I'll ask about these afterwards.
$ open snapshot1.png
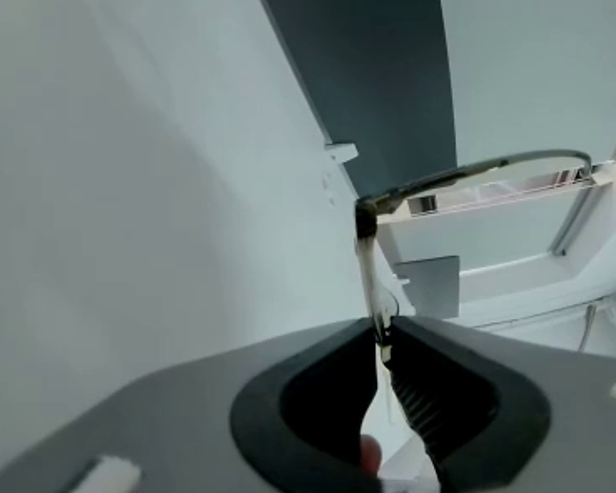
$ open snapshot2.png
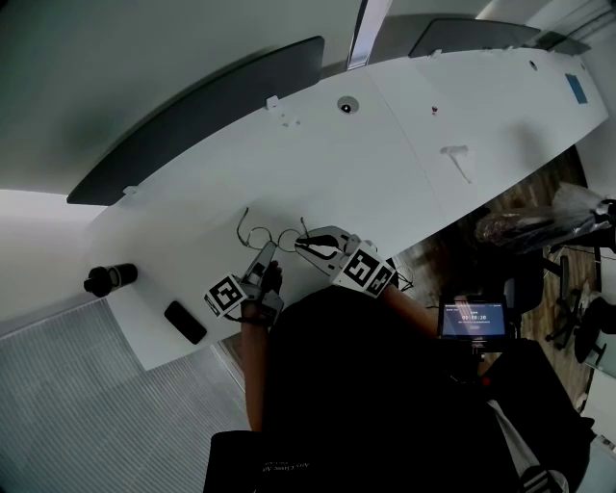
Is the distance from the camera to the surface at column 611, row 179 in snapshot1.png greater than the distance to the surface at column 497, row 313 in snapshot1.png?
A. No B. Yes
A
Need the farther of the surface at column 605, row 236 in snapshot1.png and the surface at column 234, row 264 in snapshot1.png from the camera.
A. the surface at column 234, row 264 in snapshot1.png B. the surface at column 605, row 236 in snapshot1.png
B
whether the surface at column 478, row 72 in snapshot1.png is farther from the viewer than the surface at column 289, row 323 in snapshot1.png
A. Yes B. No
A
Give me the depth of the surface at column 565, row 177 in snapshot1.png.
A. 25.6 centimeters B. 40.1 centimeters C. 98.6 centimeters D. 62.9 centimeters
D
